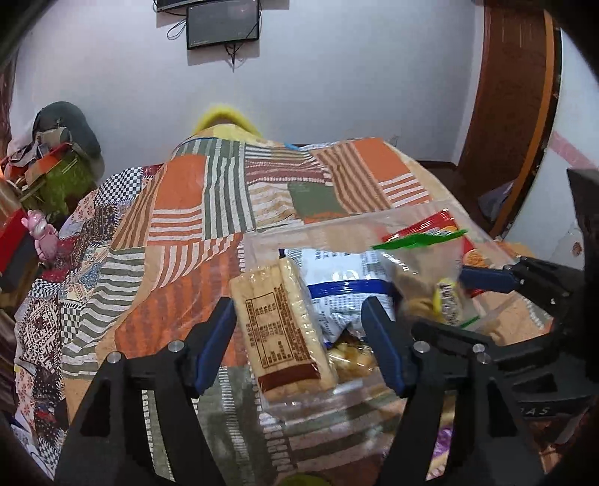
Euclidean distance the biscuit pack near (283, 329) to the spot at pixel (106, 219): 87.0 cm
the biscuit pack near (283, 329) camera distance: 10.3 cm
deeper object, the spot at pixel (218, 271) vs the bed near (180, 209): the bed near (180, 209)
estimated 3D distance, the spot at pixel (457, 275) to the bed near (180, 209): 48.7 cm
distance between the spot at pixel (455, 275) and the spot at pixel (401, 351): 9.2 cm
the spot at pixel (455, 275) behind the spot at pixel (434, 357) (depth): 6.7 cm
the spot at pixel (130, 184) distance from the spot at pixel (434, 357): 93.4 cm
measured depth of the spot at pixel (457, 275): 13.3 cm
